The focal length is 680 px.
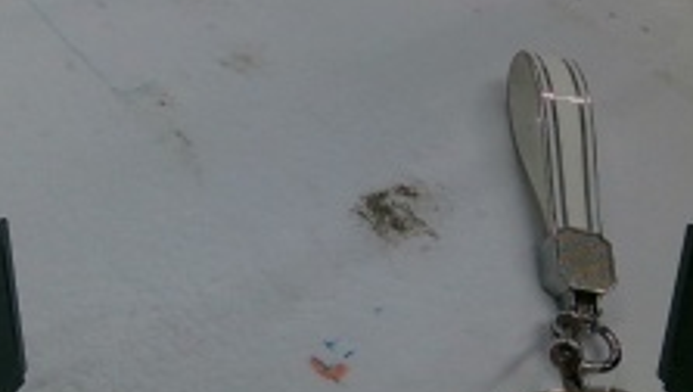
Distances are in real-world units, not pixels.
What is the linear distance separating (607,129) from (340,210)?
109mm

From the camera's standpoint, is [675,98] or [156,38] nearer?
[156,38]

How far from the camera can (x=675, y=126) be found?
25.4cm

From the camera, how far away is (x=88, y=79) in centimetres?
20.1

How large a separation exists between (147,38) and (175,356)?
0.12m

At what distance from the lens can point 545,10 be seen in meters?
0.29

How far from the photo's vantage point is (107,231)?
167mm

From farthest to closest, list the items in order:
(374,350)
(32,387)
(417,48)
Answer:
1. (417,48)
2. (374,350)
3. (32,387)

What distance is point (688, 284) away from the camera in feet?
0.32

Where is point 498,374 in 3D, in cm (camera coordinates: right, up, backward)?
(3.6, -4.4, -16.8)

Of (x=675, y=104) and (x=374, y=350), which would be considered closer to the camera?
(x=374, y=350)

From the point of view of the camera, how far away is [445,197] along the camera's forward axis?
203 mm

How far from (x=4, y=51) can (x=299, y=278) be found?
0.389 ft

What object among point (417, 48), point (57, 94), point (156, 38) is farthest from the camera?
point (417, 48)

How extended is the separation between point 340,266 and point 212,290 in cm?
3.4

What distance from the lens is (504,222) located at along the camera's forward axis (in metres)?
0.20

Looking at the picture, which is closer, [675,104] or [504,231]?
[504,231]

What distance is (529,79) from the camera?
222 mm

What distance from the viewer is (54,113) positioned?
0.617 feet

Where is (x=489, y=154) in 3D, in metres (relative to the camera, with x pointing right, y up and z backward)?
(0.044, 0.013, -0.220)

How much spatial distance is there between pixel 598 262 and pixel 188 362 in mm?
109

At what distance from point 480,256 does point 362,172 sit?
0.136 feet

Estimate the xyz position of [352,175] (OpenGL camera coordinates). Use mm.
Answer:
(1, 6, -200)
